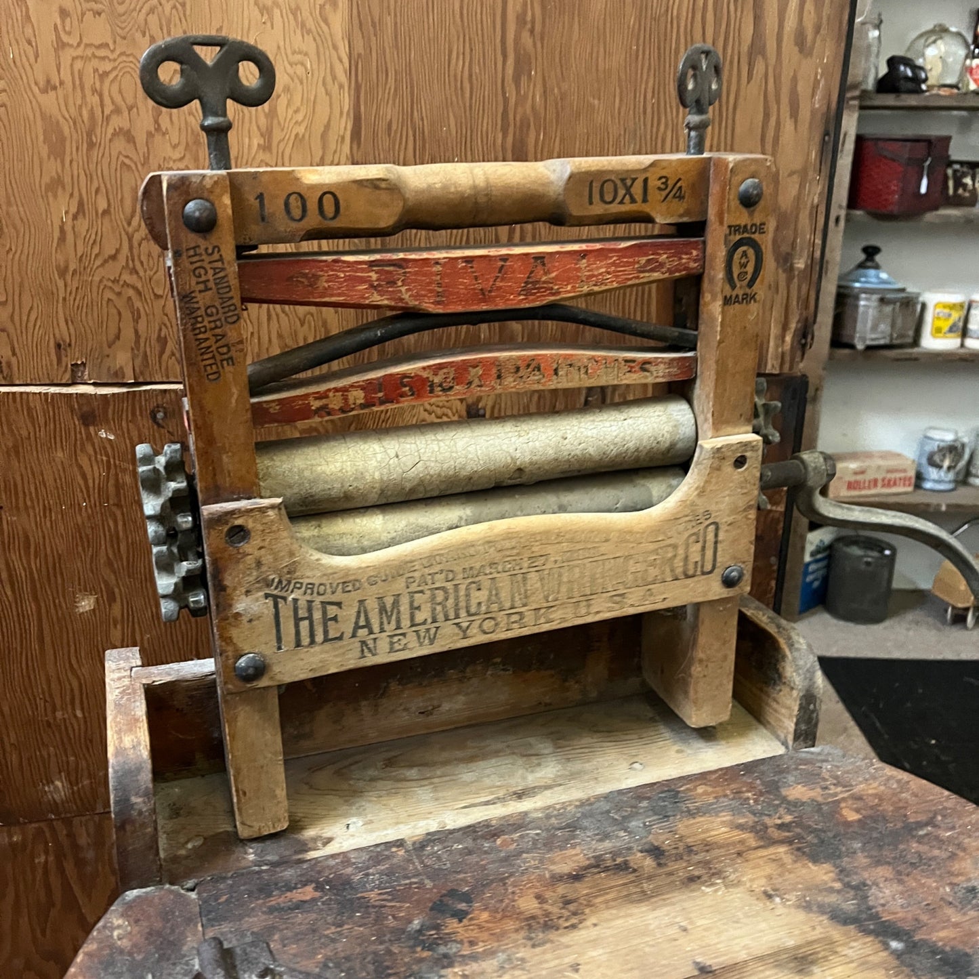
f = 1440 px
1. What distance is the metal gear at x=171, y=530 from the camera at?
79.9 cm
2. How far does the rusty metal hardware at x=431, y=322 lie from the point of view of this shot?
81.0 cm
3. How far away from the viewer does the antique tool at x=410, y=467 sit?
81.8 cm
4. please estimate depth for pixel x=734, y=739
91.5 cm
